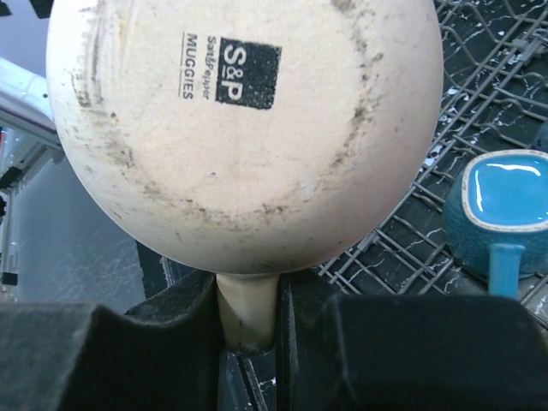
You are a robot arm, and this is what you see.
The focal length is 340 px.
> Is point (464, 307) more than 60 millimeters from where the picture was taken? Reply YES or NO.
NO
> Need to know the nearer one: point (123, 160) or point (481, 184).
point (123, 160)
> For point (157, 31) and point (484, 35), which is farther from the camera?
point (484, 35)
